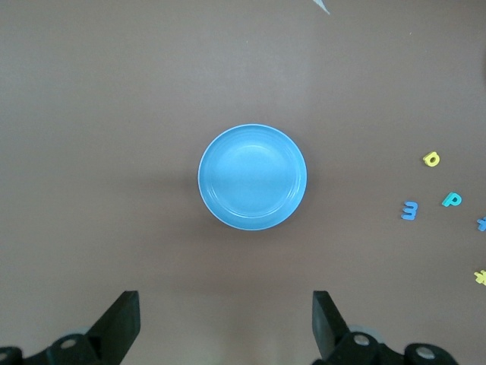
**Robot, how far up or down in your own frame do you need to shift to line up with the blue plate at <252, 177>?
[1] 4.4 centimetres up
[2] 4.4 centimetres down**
[1]

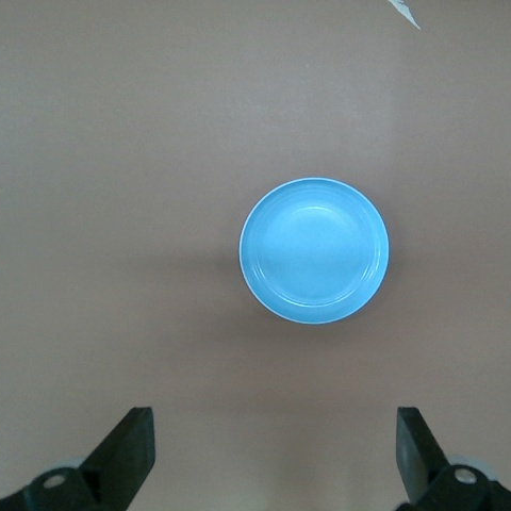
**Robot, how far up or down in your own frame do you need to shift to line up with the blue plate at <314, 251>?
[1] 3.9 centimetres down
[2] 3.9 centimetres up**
[2]

